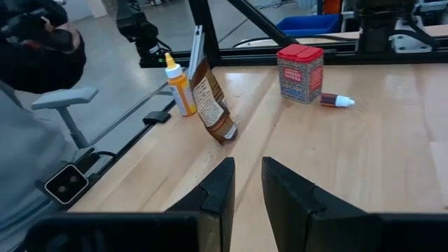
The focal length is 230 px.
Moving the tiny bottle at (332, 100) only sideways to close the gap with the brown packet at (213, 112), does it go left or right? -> Left.
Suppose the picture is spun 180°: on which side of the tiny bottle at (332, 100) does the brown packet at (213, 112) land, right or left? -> Right.
